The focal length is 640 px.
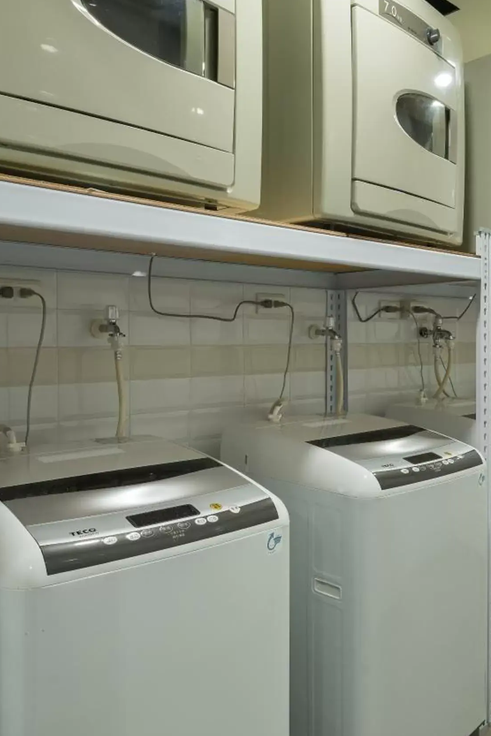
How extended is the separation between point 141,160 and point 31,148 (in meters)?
0.17

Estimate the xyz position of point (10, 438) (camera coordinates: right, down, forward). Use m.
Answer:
(-0.48, 0.14, 1.36)

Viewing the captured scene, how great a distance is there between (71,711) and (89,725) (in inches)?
1.5

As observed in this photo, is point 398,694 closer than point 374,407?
Yes

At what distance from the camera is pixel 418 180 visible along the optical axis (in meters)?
1.51

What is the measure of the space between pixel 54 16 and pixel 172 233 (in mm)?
351

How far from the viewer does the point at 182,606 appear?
3.40 feet

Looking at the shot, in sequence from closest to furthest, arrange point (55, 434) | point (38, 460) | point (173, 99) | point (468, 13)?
point (173, 99), point (38, 460), point (55, 434), point (468, 13)

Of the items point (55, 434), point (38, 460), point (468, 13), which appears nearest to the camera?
point (38, 460)

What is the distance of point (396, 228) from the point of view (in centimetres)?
149

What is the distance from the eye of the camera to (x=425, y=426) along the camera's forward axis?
6.74 feet

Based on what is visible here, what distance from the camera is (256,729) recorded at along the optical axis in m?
1.15

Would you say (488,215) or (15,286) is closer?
(15,286)

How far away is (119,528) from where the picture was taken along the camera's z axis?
3.30 ft

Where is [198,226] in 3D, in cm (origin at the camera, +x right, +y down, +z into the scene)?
(-8, -25, 111)

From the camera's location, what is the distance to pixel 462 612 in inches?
62.2

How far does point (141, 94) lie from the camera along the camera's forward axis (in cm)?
103

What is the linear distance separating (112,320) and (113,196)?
0.57 metres

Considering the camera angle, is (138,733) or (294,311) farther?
(294,311)

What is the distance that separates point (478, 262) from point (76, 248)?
1.03m

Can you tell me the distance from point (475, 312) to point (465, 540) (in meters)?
1.28

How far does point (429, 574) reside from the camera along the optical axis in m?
1.49

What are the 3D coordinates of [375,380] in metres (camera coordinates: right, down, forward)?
(0.48, 0.04, 2.31)
